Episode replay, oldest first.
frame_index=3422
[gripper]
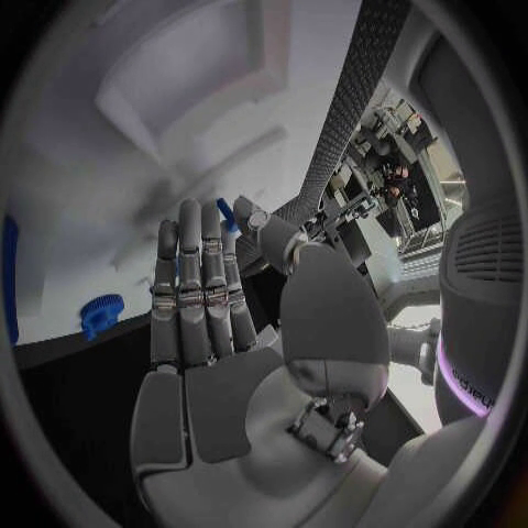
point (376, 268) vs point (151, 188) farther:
Point (376, 268).
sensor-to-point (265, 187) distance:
164 millimetres.
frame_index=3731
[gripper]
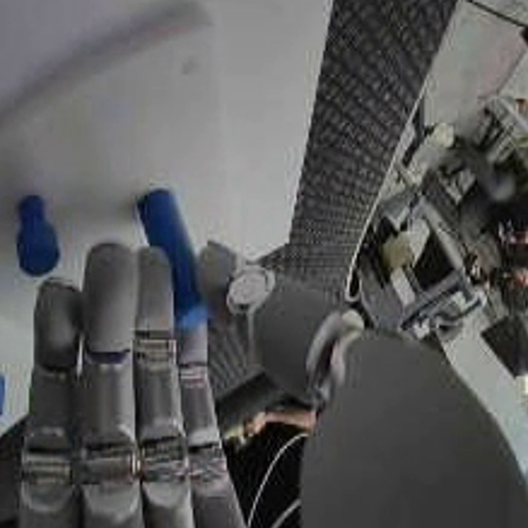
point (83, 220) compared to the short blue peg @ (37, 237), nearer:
The short blue peg @ (37, 237).
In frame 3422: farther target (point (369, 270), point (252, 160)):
Point (369, 270).
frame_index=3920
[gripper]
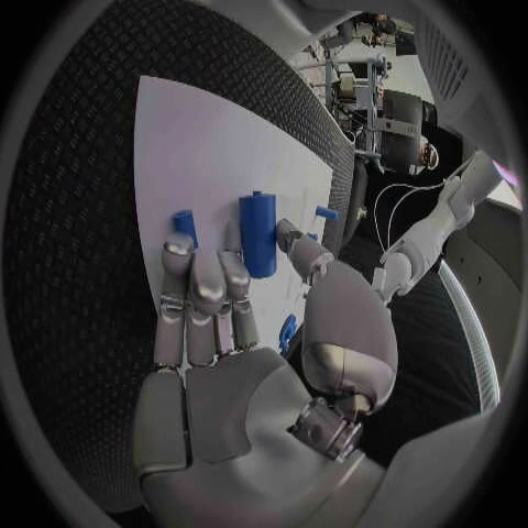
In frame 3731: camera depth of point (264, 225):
215 millimetres.
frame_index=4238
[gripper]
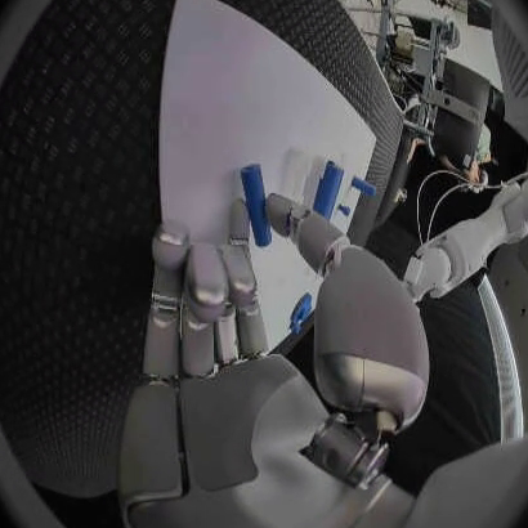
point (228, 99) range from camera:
88 millimetres.
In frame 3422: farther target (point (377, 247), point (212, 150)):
Point (377, 247).
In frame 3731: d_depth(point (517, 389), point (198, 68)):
2805 millimetres.
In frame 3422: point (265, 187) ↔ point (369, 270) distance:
3997 millimetres.
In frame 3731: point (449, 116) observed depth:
2068 millimetres.
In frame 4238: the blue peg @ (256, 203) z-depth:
125 millimetres.
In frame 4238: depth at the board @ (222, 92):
83 millimetres.
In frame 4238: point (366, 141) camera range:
249 millimetres.
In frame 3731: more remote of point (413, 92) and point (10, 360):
Point (413, 92).
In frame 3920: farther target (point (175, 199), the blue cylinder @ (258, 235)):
The blue cylinder @ (258, 235).
